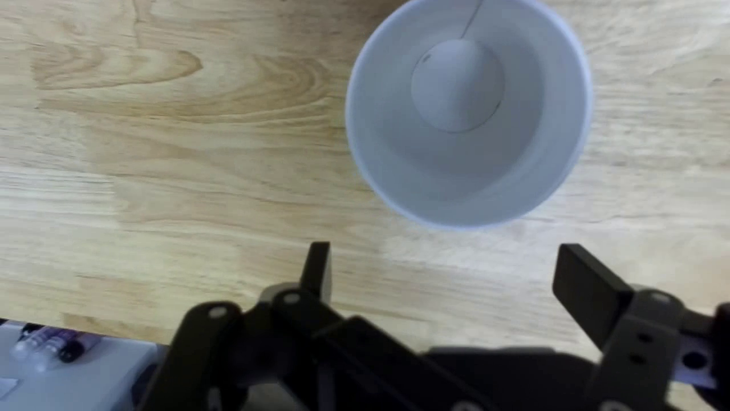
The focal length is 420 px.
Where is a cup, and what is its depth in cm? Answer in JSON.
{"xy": [470, 101], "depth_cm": 27.7}
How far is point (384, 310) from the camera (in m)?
0.352
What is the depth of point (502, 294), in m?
0.328
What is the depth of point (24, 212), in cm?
38.0
